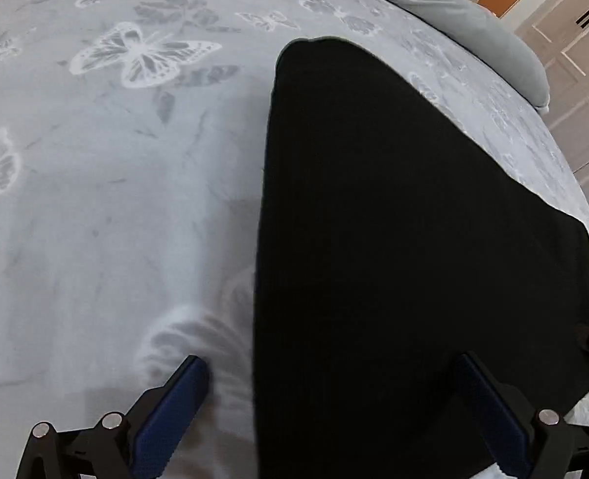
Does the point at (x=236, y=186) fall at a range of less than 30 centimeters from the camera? yes
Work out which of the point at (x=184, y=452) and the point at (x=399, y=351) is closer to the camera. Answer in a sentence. It's the point at (x=184, y=452).
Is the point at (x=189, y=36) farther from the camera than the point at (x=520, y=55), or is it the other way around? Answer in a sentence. It would be the point at (x=520, y=55).
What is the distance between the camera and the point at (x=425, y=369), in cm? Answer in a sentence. I'd estimate 11.5 centimeters.
